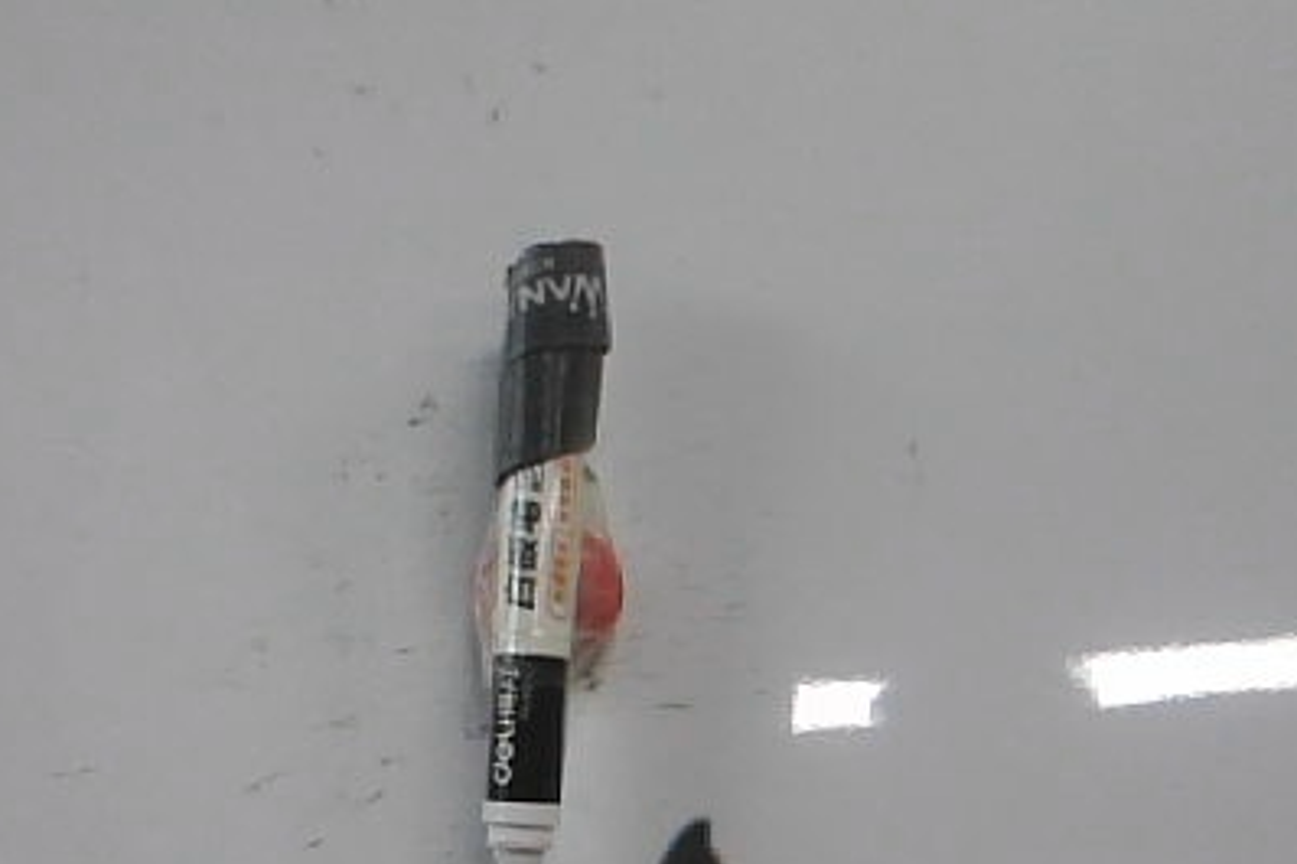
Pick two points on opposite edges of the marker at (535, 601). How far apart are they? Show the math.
Physical size ≈ 1.6 cm
Opposite edges: (495, 599), (576, 604)
Size in the image = √((576 − 495)² + (604 − 599)²) = 81 px
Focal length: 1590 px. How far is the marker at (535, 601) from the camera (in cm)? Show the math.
Distance = focal length × physical size ÷ size in the image = 1590 × 1.6 ÷ 81 = 31.4 cm
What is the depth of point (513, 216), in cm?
33.8
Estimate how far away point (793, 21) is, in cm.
33.9
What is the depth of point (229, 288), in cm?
33.9
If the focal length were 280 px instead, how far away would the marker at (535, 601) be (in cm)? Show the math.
Distance = focal length × physical size ÷ size in the image = 280 × 1.6 ÷ 81 = 5.5 cm
